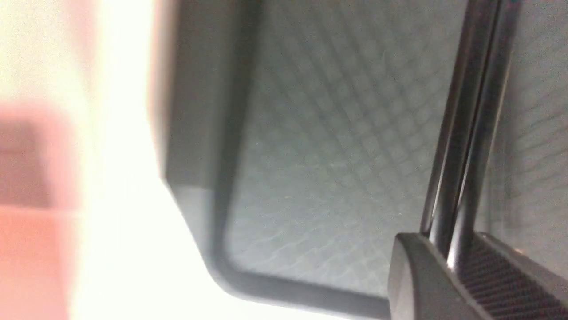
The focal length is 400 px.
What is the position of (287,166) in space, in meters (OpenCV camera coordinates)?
(0.001, 0.001, 0.224)

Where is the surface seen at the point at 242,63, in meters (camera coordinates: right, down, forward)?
(-0.022, -0.052, 0.207)

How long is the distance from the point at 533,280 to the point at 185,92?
17.4cm

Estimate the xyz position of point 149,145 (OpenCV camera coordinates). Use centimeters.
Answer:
(-7.4, -1.1, 21.8)

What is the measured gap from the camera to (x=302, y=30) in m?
0.203

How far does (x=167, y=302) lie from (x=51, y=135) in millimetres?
116

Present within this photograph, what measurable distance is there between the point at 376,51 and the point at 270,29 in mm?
56

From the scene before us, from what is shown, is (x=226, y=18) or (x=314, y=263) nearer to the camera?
(x=226, y=18)

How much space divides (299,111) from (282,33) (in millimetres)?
41

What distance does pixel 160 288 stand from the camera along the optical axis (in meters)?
0.243

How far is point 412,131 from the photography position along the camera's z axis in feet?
0.730

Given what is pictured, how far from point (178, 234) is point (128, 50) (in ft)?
0.343

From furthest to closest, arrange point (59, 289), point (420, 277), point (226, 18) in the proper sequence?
point (59, 289)
point (226, 18)
point (420, 277)

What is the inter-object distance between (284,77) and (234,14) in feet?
0.130

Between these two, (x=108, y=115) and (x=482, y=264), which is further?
(x=108, y=115)

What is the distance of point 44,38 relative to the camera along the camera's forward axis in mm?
198

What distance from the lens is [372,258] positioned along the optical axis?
241mm

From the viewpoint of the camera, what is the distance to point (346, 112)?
217 millimetres

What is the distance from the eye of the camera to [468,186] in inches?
4.35

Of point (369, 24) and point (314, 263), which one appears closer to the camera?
point (369, 24)

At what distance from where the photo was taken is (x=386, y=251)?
241 millimetres

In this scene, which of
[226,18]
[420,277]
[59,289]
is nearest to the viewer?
[420,277]

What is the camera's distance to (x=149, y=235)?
0.233 m
